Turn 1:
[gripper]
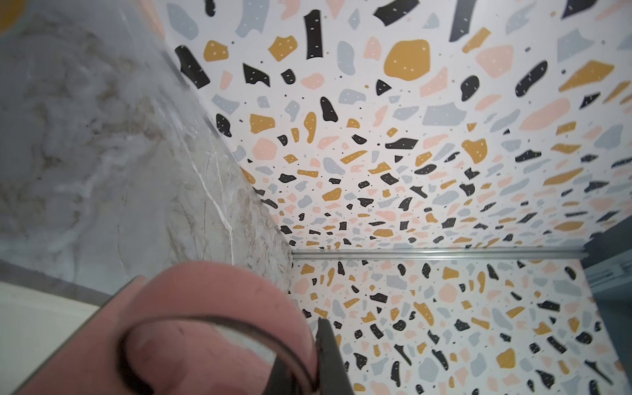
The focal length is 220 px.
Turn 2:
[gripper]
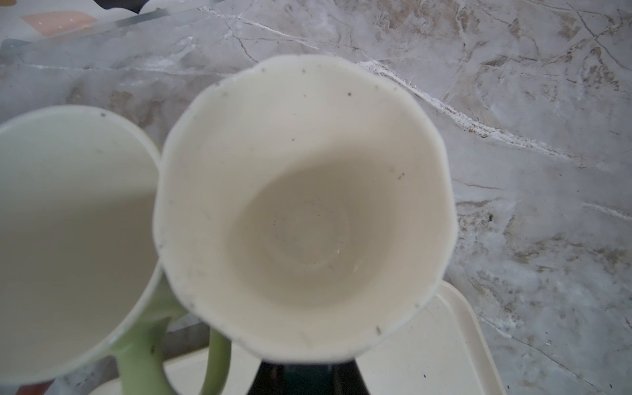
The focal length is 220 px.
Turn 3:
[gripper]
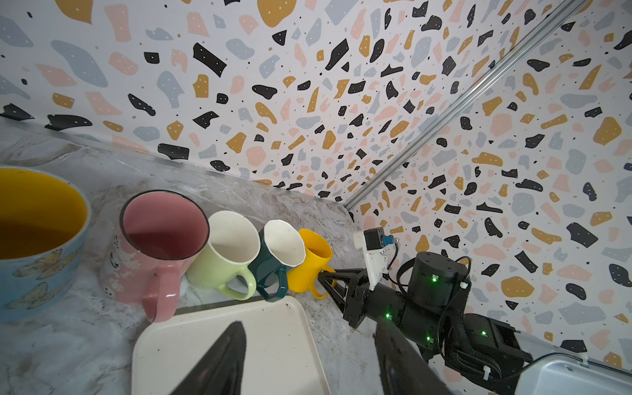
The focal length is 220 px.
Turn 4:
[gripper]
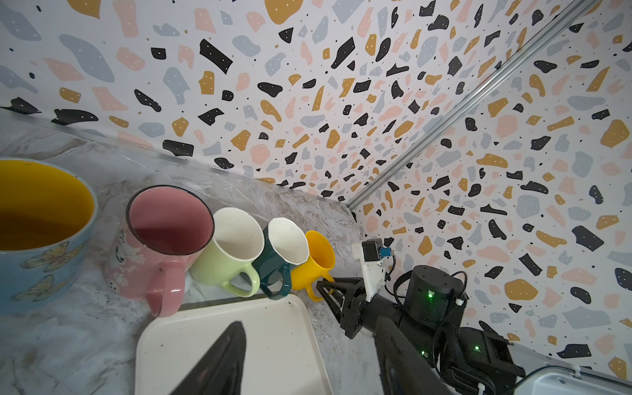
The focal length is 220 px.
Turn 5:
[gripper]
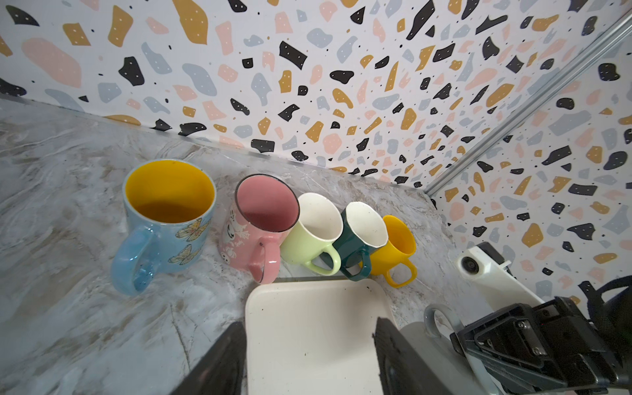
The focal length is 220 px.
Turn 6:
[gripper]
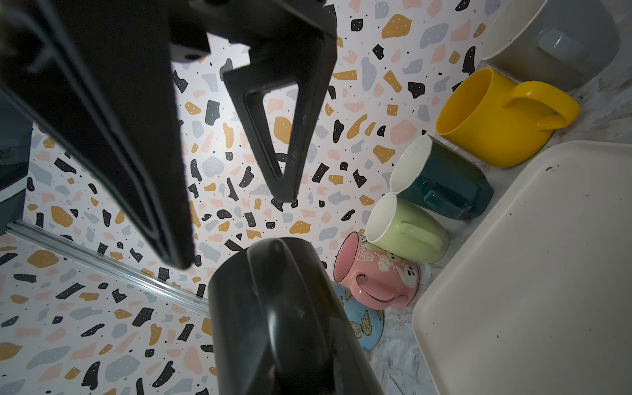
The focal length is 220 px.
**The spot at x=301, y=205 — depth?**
62.8 centimetres

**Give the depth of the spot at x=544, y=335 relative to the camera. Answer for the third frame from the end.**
56.5 centimetres

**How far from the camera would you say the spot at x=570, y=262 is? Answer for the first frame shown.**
73.4 centimetres

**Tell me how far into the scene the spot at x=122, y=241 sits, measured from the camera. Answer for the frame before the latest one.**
28.8 centimetres

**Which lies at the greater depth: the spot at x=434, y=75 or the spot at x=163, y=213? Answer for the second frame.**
The spot at x=434, y=75

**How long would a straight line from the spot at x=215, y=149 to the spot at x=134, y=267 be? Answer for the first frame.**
21.9 centimetres

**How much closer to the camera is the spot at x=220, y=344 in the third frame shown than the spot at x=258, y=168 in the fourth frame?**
52.3 centimetres

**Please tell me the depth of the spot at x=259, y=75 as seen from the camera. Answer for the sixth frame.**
11.8 centimetres

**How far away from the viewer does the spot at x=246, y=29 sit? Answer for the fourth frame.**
35.7 centimetres

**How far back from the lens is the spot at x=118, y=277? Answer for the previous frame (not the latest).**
19.8 centimetres

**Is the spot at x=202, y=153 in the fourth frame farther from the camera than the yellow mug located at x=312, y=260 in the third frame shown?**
Yes

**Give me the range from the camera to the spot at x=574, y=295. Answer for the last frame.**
18.0 centimetres

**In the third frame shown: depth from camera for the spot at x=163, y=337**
27.8 centimetres

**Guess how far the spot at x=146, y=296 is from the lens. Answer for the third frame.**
25.9 centimetres

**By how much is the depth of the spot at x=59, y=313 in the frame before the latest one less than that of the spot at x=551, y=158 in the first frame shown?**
21.7 centimetres

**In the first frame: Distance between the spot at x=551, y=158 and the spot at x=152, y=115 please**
70.1 centimetres

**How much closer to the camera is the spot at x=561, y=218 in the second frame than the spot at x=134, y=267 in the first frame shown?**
7.2 centimetres

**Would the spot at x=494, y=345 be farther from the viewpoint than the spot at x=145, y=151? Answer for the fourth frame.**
No

